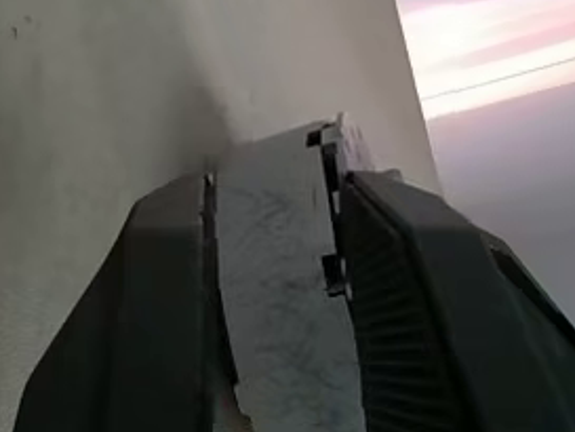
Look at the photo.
In the depth comparison of the point at [224, 102] and the point at [34, 194], the closer one is the point at [34, 194].
In the depth comparison of the point at [26, 306] and the point at [199, 26], the closer one is the point at [26, 306].
In the depth comparison of the point at [144, 296] and the point at [15, 15], the closer one is the point at [144, 296].
The point at [359, 270] appears at a camera distance of 95 mm.
The point at [224, 102] and the point at [34, 194] sit about 94 mm from each other.
